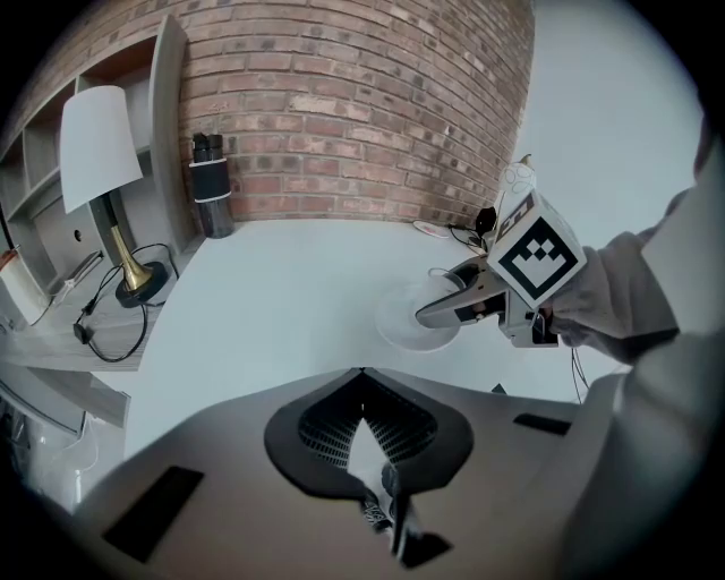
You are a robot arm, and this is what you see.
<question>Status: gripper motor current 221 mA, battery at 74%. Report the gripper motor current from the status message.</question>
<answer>The gripper motor current is 221 mA.</answer>
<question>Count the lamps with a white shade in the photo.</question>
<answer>There is one lamp with a white shade.</answer>
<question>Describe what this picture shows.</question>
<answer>A wrist or hand-held gripper camera looks over a white table against a brick wall, with a lamp and shelves on the left, a dark bottle at the back, and a second gripper with a black-and-white marker reaching over a round white dish on the right.</answer>
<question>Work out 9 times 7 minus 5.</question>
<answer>It is 58.</answer>
<question>In terms of depth, which comes first from the camera: the dish at (x=402, y=325) or pixel (x=343, y=137)? Answer in a sentence.</question>
<answer>In this photo, of the dish at (x=402, y=325) and pixel (x=343, y=137), the one closer to the camera is the dish at (x=402, y=325).</answer>
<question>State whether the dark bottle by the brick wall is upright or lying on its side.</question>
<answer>The bottle is upright.</answer>
